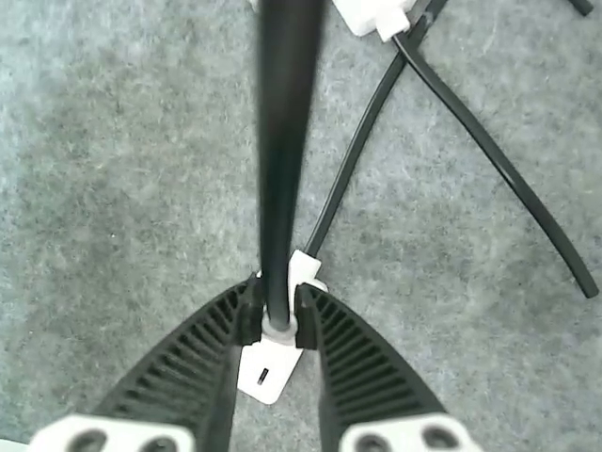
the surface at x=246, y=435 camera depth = 17.9 cm.
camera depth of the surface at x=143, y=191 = 18.1 cm.
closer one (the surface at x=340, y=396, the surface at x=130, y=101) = The surface at x=340, y=396.
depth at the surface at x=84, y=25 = 18.2 cm.
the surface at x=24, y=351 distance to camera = 18.6 cm.
